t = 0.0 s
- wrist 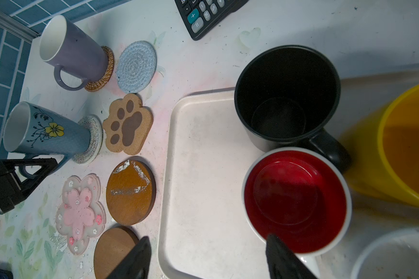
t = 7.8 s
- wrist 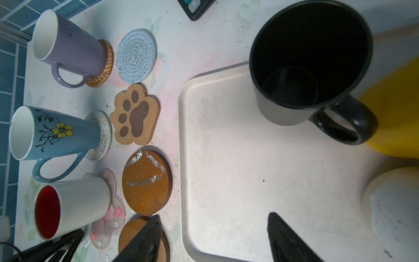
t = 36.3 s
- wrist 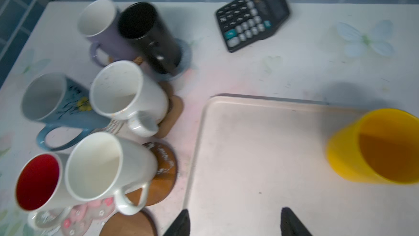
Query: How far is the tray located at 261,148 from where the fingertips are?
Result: 20.9 cm.
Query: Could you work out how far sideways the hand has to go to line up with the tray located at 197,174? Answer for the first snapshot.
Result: Left by 1.2 cm.
